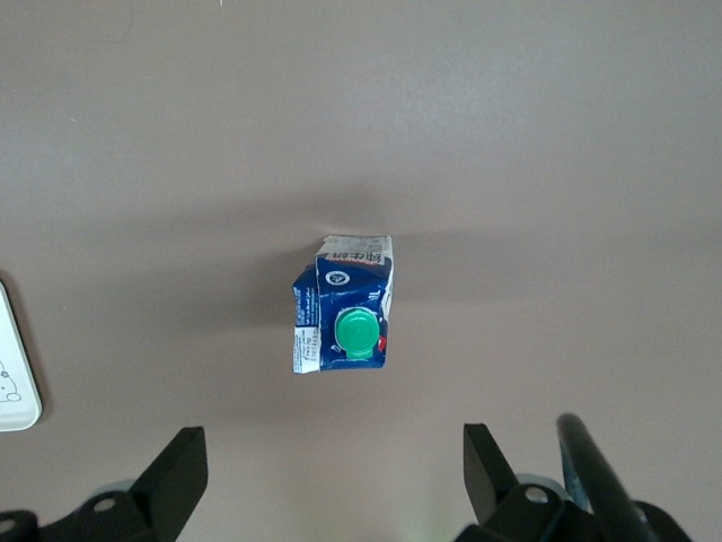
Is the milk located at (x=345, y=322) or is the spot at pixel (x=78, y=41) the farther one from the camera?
spot at pixel (x=78, y=41)
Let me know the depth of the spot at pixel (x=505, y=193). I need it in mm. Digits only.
485
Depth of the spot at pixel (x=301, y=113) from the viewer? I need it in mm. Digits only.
466
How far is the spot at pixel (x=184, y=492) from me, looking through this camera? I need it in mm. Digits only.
131
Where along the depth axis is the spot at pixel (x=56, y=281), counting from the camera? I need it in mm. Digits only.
522
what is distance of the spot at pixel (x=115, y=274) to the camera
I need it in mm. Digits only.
519
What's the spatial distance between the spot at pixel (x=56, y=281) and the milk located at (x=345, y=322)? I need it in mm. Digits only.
416
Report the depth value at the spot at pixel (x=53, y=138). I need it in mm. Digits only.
477
